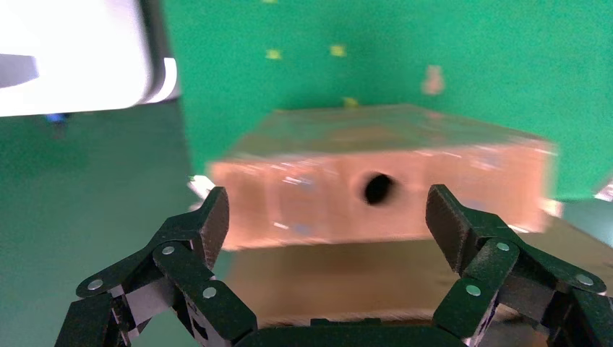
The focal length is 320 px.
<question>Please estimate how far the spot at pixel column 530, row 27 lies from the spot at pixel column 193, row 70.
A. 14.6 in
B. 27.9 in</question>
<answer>A</answer>
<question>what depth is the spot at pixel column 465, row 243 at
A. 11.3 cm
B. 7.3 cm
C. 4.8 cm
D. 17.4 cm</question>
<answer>A</answer>
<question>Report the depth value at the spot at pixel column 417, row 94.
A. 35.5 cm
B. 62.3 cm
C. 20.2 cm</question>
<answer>A</answer>
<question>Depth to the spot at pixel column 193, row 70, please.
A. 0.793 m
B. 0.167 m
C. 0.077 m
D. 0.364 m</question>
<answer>D</answer>
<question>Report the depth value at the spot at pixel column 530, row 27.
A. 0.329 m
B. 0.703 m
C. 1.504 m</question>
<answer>A</answer>
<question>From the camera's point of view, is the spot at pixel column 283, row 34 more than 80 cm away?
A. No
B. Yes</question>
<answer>A</answer>
